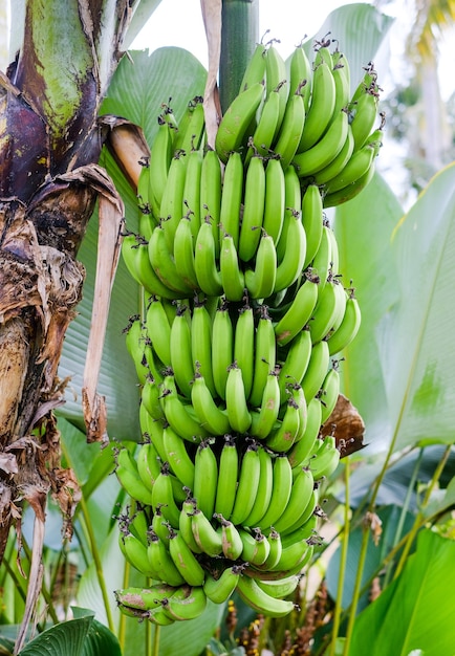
Q: Check whether the withered leaf located at <345, 427> measures more than 3.1 centimetres from side to side. Answer yes or no.
A: yes
Q: the depth at the withered leaf located at <345, 427>?
A: around 170 centimetres
Q: Let's figure out how wide the bunch of green bananas located at <241, 336> is.
A: around 33 centimetres
